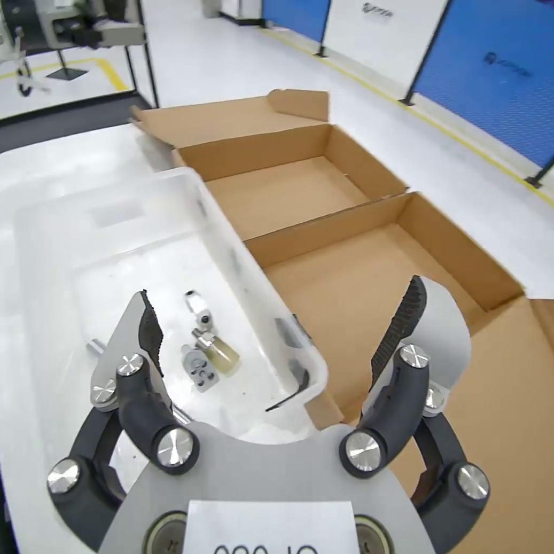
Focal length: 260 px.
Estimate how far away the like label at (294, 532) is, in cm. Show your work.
Physical size ≈ 3.3 cm
Endpoints: (185, 532), (356, 532)
Apparent size = 356 - 185 = 171 px
Distance from the camera = focal length × physical size / apparent size = 260 × 3.3 / 171 = 5.0 cm
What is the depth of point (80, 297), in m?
0.304
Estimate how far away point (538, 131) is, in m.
2.034
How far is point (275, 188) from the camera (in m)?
0.460
